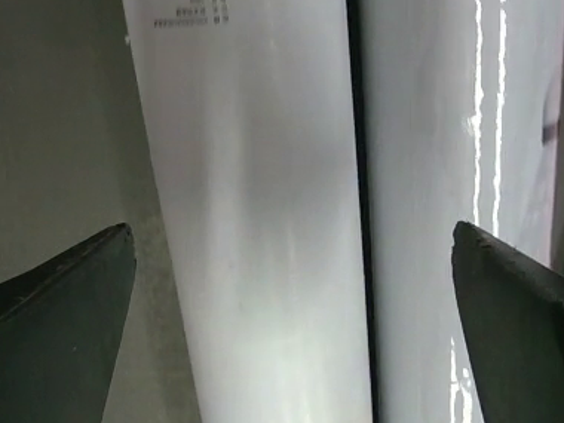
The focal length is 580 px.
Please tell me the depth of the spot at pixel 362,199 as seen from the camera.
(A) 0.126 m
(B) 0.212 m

(B)

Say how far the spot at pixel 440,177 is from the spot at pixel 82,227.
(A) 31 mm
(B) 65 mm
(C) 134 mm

(C)

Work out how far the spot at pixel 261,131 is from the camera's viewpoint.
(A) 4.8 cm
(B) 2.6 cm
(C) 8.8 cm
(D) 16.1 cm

(D)

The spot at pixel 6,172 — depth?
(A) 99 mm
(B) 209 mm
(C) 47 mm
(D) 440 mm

(B)

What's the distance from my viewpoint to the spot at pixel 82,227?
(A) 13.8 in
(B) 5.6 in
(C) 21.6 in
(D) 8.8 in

(D)

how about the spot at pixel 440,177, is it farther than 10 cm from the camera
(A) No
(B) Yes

(B)

